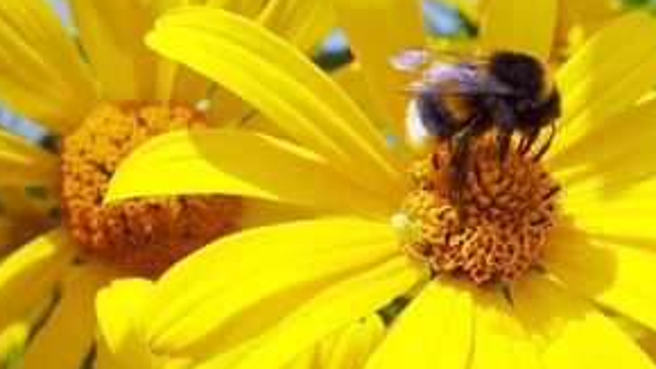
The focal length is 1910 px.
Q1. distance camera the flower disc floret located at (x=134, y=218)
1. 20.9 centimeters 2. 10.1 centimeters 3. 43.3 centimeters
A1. 1.

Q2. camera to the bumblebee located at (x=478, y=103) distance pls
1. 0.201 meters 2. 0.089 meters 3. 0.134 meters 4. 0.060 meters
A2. 1.

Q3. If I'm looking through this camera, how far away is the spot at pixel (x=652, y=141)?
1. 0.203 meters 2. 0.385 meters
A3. 1.

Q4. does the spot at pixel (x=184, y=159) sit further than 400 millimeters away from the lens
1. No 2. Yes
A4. 1.

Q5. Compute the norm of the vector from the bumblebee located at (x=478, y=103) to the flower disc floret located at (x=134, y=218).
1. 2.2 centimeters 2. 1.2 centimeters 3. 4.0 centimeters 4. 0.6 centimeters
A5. 3.

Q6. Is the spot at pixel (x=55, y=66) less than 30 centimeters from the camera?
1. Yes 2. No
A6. 1.

